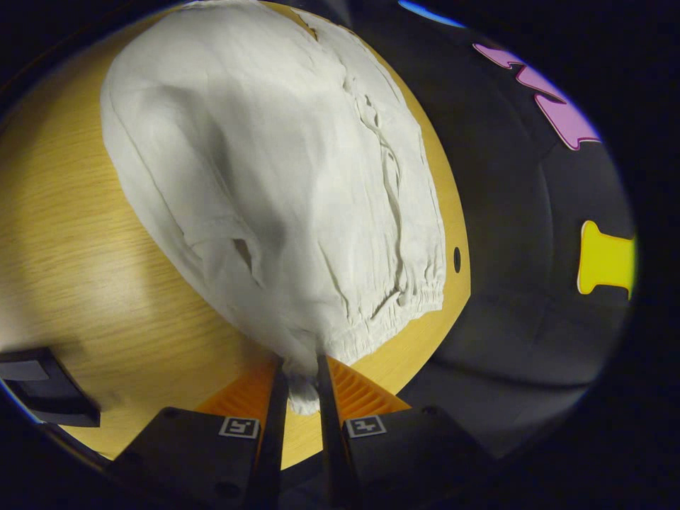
- est. distance pixel (265, 118) to pixel (276, 195) (centimetres): 7
- direct distance pixel (389, 234)–pixel (440, 224) (centimetres): 16
- pixel (173, 267) depth (centimetres): 9
